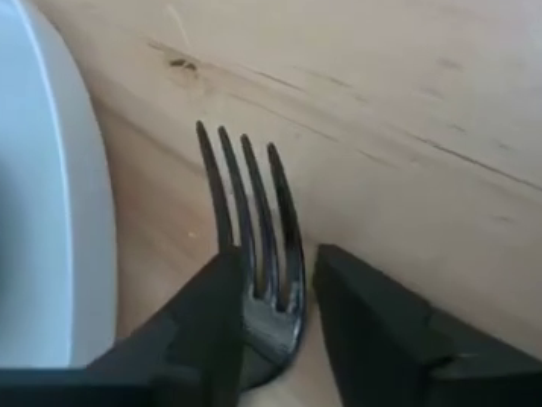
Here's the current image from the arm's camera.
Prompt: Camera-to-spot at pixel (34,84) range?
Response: around 6.2 inches

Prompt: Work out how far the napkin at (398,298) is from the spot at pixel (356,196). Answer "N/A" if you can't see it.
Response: N/A

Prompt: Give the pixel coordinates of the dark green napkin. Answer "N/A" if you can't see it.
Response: N/A

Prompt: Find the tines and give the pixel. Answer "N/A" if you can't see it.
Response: (248,199)

